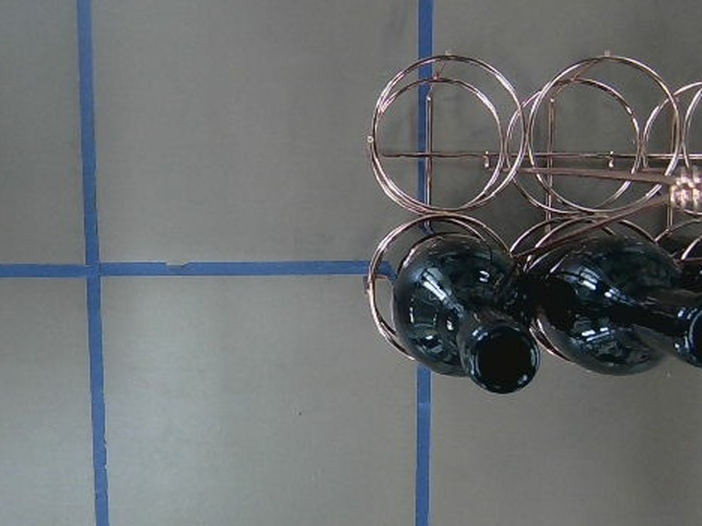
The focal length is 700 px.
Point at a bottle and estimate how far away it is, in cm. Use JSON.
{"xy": [474, 315], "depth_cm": 28.4}
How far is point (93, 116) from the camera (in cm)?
50.1
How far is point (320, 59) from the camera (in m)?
0.494
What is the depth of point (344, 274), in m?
0.511
